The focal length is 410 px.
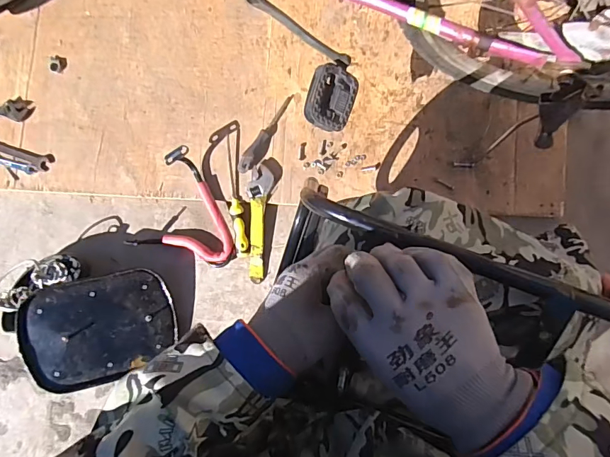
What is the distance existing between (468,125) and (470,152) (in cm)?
5.5

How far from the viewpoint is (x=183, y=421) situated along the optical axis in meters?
0.304

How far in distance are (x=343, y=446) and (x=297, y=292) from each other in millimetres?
161

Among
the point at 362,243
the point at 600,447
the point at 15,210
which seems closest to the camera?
the point at 600,447

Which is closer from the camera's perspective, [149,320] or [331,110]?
[331,110]

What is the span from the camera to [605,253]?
78.1 cm

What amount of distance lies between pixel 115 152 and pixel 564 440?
0.901m

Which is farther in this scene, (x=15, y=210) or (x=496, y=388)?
(x=15, y=210)

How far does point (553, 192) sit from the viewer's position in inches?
31.19

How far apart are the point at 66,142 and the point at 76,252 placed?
9.59 inches

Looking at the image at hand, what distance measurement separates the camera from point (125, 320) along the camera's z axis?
815mm

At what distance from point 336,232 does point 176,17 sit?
71.4 cm

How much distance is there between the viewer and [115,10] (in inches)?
35.88

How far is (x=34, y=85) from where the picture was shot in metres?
0.916

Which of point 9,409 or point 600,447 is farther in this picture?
point 9,409

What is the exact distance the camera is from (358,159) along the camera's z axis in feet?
2.737

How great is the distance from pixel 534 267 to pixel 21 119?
102.7 cm

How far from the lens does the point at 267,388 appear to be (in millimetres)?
327

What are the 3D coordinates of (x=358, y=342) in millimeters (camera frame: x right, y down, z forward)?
(37, 81, 290)

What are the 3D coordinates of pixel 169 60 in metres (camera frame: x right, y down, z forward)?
(-0.292, -0.364, 0.890)

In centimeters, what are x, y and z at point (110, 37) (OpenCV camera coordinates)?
(-43.0, -42.1, 90.9)

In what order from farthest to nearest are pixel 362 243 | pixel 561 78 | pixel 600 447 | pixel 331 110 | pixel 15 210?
pixel 15 210
pixel 331 110
pixel 561 78
pixel 362 243
pixel 600 447

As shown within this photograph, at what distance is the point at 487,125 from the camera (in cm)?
80.5
